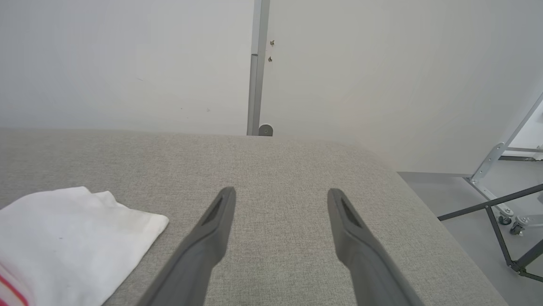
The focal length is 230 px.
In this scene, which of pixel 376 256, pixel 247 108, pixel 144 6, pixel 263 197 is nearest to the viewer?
pixel 376 256

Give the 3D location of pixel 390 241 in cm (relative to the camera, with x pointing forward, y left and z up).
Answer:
(25.3, -13.2, -9.8)

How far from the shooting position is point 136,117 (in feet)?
1.91

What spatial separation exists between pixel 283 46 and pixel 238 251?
505 mm

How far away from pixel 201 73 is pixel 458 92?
77.0 cm

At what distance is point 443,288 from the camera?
0.717ft

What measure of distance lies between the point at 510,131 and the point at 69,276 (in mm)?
1259

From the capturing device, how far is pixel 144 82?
539 millimetres

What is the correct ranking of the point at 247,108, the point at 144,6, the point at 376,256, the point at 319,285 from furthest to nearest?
the point at 247,108
the point at 144,6
the point at 319,285
the point at 376,256

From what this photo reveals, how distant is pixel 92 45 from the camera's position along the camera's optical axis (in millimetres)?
484

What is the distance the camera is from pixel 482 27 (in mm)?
602

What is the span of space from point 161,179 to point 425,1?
0.71m

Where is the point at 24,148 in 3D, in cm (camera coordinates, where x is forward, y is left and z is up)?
(29.4, 31.7, 0.5)

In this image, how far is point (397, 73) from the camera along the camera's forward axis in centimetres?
64.8

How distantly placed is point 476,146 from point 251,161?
0.96 metres

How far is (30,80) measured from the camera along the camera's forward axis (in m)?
0.50

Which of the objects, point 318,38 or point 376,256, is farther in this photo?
point 318,38

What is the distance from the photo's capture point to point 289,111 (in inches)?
26.58

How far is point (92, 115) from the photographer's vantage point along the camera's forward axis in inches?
22.28

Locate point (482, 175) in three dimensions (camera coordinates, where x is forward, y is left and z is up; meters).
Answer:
(0.947, -0.897, -0.094)

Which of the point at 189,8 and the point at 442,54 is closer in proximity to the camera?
the point at 189,8

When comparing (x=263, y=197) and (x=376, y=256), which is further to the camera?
(x=263, y=197)

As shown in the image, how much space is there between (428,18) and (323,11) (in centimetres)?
28.2
